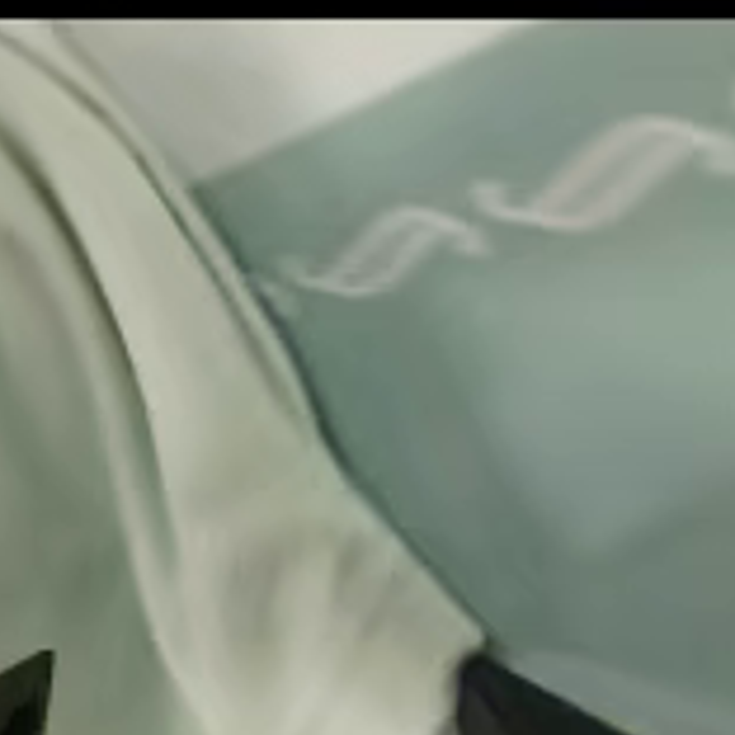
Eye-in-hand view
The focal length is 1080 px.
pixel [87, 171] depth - 0.177 metres
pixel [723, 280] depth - 0.124 metres
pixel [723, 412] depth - 0.128 metres
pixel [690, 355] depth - 0.128 metres
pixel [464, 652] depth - 0.167 metres
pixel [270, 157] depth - 0.156 metres
